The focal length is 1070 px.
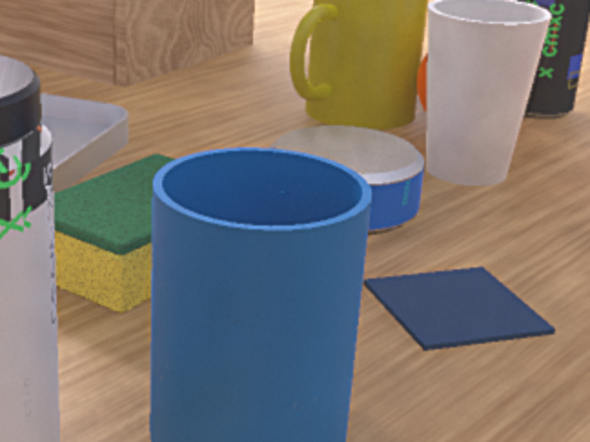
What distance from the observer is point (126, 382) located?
42.6cm

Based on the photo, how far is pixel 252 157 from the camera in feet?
1.291

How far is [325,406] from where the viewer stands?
1.203 ft

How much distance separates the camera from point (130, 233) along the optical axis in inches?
18.58

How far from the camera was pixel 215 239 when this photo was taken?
0.332 m

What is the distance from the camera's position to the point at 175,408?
0.366m

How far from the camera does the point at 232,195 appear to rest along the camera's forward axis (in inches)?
15.66

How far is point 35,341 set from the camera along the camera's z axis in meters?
0.326

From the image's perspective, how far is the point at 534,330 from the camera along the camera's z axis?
0.486 m
